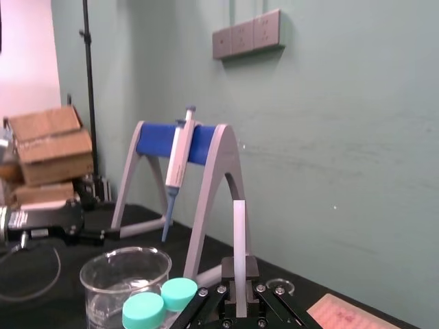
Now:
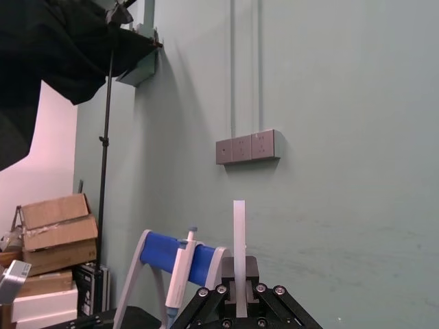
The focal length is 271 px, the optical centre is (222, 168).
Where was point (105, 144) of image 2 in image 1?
[87, 41]
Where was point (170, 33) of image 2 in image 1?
out of view
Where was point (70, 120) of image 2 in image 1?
[46, 25]
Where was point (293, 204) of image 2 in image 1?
[296, 98]
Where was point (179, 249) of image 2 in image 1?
[177, 129]
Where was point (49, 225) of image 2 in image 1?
[41, 137]
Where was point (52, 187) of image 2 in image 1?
[39, 102]
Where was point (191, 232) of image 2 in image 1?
[189, 112]
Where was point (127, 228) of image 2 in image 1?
[122, 139]
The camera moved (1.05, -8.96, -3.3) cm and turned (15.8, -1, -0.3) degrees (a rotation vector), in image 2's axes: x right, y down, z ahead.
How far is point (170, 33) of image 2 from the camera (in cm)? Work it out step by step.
Same point in image 1: out of view, so can't triangulate
Estimated depth: about 139.2 cm
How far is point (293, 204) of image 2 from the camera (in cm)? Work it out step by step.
Same point in image 1: (296, 98)
Lens distortion: small
With the camera's turn undone = (296, 98) rotated by (-15.8, 1, 0.3) degrees = (299, 174)
Parallax in y = 174 - 204 = -30 px
Pixels from centre = 174 - 168 = 6 px
Depth = (focal length * move down - pixels from centre * move ahead) / parallax = (271 * (-8.96) - 6 * (-3.3)) / (-30) = (-2428.16 - (-19.8)) / (-30) = -2408.36 / (-30) = 80.3 cm
